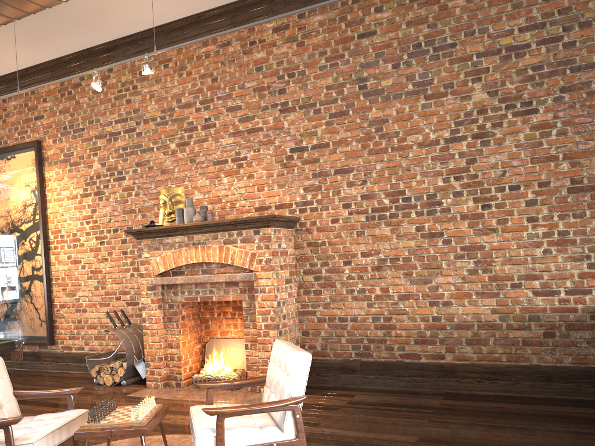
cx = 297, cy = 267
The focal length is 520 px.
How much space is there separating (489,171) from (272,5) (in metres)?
3.05

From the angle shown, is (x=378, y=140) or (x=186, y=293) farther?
(x=186, y=293)

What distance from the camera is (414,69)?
205 inches

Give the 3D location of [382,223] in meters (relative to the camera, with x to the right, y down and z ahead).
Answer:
(0.89, -0.45, 5.41)

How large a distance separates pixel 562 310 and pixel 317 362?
2.53 m

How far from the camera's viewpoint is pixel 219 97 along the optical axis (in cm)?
621

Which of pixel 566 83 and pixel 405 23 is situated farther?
pixel 405 23

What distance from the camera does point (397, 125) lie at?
17.4 ft

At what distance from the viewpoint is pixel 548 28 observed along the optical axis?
15.4ft

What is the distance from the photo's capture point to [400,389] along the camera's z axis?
17.6 feet

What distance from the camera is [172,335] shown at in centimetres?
608

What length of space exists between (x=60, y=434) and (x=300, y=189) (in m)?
3.53

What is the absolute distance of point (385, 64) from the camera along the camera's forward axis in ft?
17.5

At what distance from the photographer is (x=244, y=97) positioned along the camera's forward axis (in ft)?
19.9

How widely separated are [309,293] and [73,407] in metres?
2.81

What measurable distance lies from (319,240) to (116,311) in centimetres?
316

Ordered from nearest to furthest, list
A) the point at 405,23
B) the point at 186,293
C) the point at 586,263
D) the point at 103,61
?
1. the point at 586,263
2. the point at 405,23
3. the point at 186,293
4. the point at 103,61

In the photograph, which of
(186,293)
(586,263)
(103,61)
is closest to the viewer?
(586,263)

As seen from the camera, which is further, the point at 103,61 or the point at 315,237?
the point at 103,61

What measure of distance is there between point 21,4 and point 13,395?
3173mm

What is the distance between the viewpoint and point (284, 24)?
5.81 metres

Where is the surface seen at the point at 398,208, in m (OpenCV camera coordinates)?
(1.04, -0.60, 5.33)

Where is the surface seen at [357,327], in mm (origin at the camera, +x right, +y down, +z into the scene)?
(650, 658, 5569)
